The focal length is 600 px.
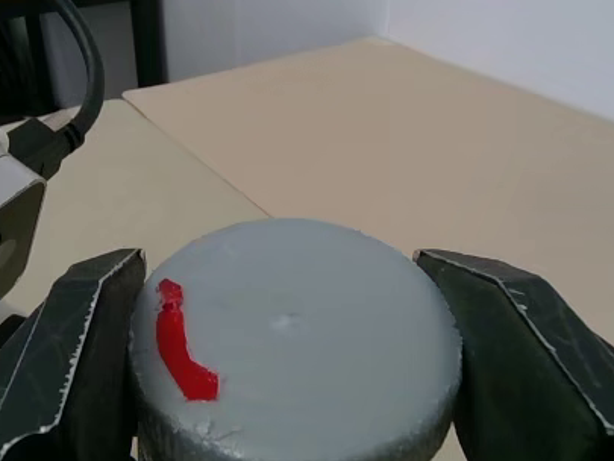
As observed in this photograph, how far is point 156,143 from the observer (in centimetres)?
56.4

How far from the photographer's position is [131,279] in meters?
0.09

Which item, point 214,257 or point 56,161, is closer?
point 214,257

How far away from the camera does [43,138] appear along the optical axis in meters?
0.14

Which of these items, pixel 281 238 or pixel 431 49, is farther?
pixel 431 49

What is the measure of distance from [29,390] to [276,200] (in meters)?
0.43

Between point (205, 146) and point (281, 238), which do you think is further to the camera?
point (205, 146)

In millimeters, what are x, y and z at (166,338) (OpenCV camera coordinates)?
(-19, 14, 78)

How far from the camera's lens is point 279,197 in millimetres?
490

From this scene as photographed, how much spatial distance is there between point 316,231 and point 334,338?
23mm

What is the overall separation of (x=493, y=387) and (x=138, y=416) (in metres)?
0.05

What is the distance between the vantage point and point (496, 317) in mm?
77

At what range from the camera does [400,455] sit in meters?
0.07

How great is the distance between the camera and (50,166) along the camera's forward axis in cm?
14.2

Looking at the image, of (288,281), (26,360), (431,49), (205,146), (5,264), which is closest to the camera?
(26,360)

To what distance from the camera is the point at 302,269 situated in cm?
9.0

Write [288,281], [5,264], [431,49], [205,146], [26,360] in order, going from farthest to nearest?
1. [431,49]
2. [205,146]
3. [5,264]
4. [288,281]
5. [26,360]

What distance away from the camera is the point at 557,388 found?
0.07 m

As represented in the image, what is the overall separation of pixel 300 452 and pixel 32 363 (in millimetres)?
31

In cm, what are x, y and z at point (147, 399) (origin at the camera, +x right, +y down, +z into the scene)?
(-2.0, 2.1, 7.3)

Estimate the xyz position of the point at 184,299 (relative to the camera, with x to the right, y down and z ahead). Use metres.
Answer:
(-0.017, 0.010, 0.084)

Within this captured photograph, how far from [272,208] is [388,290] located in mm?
388
